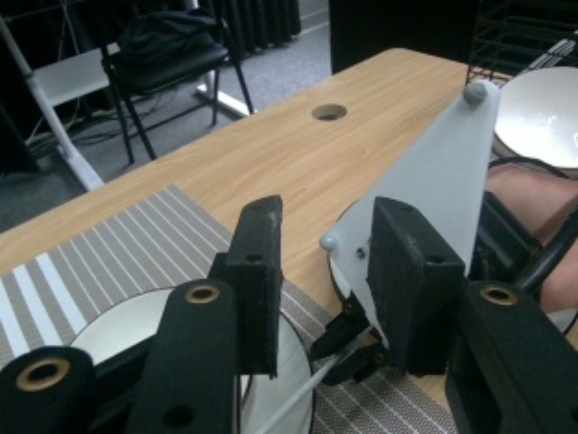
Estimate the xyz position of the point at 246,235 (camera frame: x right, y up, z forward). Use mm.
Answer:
(-9, -4, 86)

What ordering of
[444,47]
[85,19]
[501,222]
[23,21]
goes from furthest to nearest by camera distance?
[85,19] → [23,21] → [444,47] → [501,222]

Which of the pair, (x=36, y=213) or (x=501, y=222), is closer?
(x=501, y=222)

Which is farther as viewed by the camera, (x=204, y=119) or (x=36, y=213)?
(x=204, y=119)

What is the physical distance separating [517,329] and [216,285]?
0.050m

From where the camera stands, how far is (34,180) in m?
1.712

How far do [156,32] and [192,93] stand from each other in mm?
891

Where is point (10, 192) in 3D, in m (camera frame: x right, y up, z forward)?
(-1.161, 0.100, 1.661)

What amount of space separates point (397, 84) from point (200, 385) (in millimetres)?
631

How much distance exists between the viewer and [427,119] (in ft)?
1.733

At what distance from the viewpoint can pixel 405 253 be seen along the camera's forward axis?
0.267 ft

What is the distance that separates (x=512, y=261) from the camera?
160mm

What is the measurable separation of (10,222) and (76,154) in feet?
1.282

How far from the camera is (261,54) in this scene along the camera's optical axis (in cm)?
249.5

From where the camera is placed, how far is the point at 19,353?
32.5cm

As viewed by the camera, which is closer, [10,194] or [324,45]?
[10,194]

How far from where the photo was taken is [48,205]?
1.564 m

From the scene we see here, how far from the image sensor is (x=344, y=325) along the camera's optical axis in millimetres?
233

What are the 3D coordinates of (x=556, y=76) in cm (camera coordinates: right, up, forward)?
(24.1, 12.6, 35.8)

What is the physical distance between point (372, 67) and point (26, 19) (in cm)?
165.3

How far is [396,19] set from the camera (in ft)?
5.064

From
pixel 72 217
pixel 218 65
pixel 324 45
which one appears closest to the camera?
pixel 72 217

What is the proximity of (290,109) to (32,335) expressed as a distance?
1.379 ft
